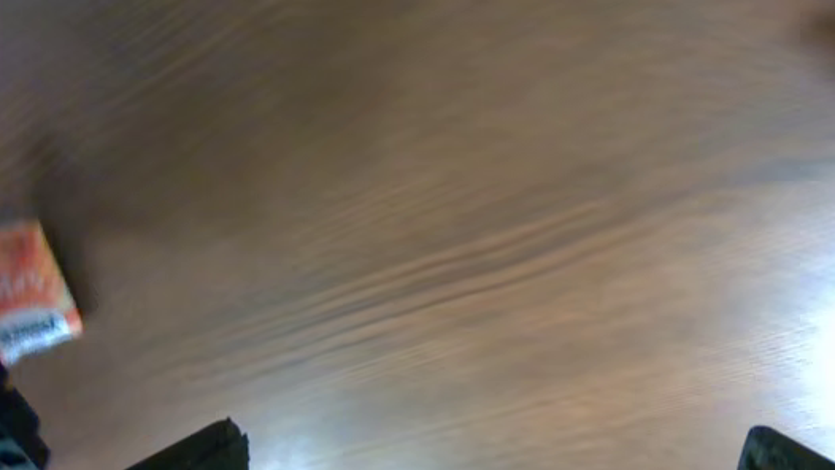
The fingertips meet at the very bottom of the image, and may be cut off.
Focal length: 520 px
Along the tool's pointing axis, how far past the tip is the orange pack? 20.6 cm.
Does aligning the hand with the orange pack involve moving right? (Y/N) N.
